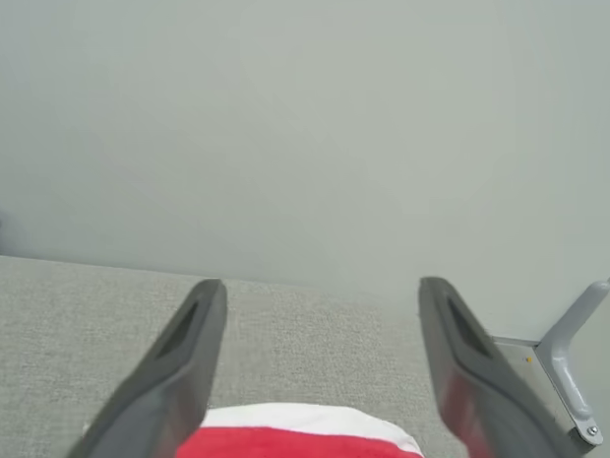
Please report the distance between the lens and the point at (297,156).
60.0 centimetres
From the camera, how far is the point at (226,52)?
52.1 centimetres
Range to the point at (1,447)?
22.9 centimetres
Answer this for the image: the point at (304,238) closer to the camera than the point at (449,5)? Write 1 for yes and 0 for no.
0
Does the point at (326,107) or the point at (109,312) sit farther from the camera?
the point at (326,107)
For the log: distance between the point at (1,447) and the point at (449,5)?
53.3 centimetres
